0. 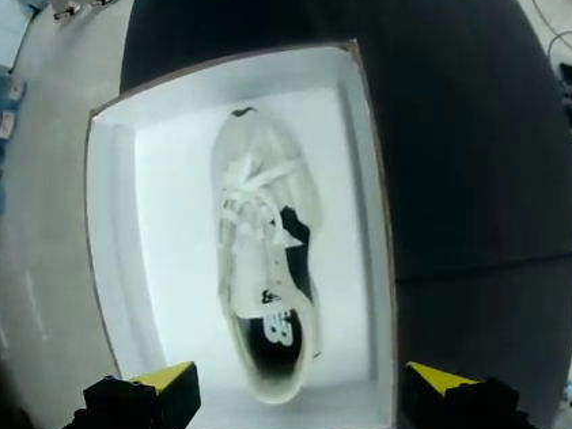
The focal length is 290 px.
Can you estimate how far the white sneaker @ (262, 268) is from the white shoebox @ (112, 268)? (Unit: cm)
18.4cm
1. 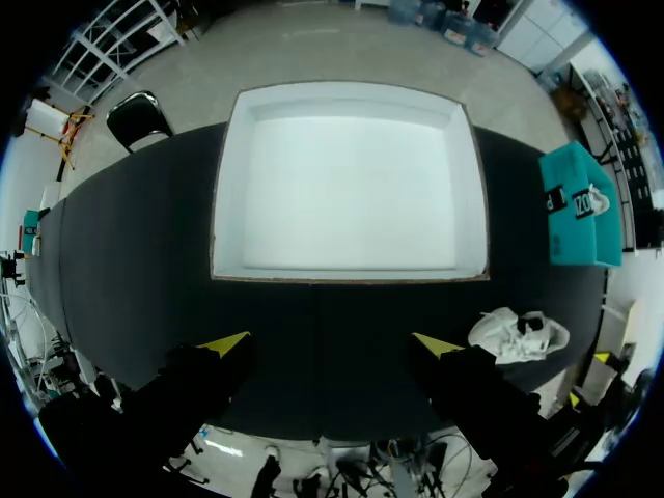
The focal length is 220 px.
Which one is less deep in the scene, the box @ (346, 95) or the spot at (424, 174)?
The box @ (346, 95)
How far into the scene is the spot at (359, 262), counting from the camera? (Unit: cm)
34.7cm
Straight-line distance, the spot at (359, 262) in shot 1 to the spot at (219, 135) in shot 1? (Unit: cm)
37.2cm
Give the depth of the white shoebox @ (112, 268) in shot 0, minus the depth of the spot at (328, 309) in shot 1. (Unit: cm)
-7.1cm
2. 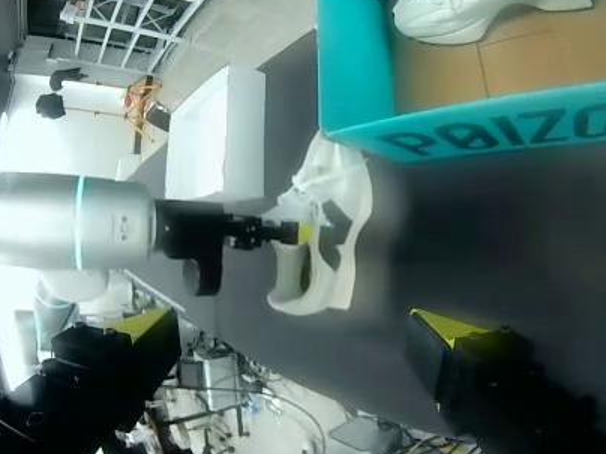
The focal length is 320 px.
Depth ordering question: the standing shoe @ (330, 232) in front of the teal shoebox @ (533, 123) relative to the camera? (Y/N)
N
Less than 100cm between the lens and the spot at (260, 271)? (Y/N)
Y
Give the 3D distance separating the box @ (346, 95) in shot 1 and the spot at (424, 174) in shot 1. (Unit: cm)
19.0cm
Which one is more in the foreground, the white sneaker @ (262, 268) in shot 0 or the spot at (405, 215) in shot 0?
The white sneaker @ (262, 268) in shot 0
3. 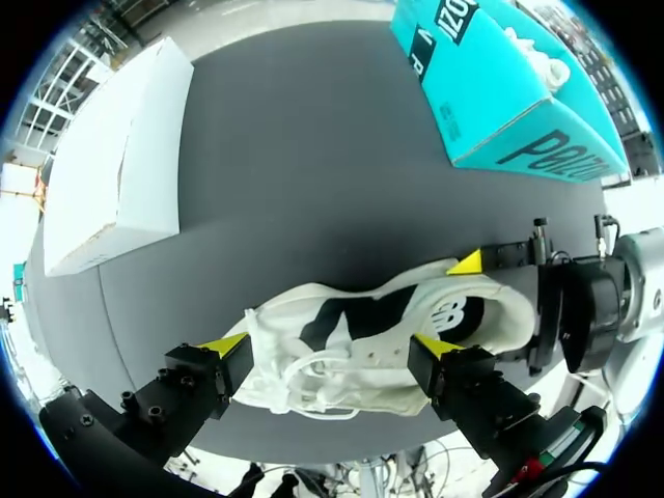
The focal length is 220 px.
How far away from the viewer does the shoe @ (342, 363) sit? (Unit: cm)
12.8cm
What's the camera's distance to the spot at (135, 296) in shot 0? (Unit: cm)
31.1cm
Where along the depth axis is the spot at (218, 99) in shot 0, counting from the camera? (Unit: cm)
32.3cm
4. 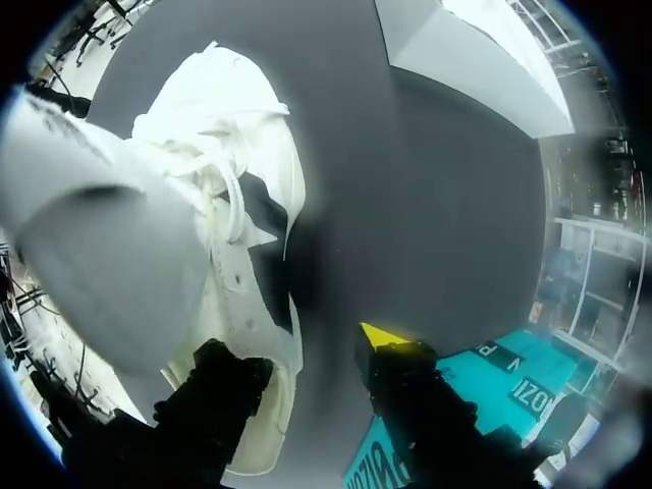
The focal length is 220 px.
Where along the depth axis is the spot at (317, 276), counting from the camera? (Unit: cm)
17.5cm
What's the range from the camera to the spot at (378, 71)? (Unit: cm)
15.1cm
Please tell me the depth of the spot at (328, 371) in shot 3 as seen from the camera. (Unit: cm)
13.3cm
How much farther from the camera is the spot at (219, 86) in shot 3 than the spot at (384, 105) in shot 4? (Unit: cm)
4.8cm
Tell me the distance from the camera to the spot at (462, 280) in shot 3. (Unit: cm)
15.0cm
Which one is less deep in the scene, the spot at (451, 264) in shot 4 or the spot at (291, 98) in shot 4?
The spot at (291, 98) in shot 4
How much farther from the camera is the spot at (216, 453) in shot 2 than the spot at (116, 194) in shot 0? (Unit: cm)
235.3cm
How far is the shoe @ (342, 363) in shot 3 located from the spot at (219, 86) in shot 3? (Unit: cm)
35.5cm
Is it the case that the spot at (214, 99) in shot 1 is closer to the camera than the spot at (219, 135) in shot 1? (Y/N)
N
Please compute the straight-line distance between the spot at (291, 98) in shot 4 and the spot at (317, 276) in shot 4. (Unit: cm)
15.3cm
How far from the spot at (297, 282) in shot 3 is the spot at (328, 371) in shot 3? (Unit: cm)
10.2cm
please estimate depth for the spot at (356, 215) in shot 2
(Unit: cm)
45.4cm
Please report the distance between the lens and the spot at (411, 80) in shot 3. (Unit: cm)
20.7cm
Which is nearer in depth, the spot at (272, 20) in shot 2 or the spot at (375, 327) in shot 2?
The spot at (375, 327) in shot 2
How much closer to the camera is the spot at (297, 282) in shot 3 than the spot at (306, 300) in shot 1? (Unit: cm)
13.5cm
